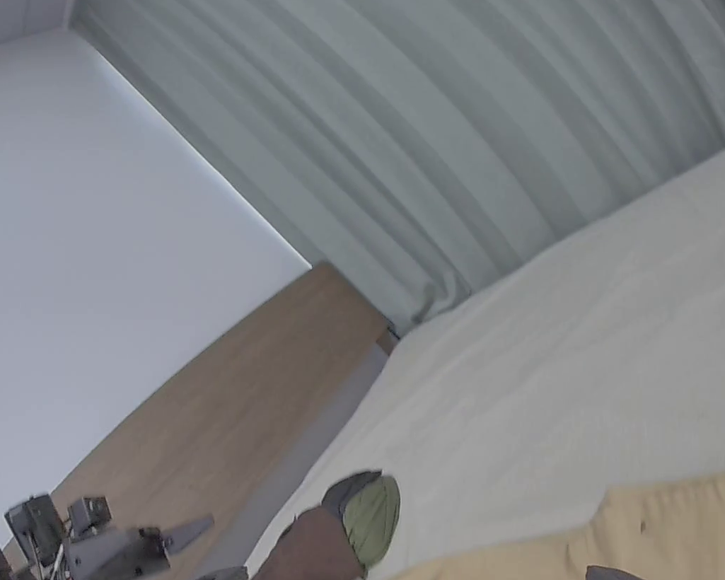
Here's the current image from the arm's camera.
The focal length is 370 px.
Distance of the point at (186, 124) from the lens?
About 153 cm.

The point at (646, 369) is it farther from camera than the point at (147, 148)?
Nope.

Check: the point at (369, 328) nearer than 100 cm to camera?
Nope.

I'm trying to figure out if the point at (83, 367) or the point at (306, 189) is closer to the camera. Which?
The point at (83, 367).

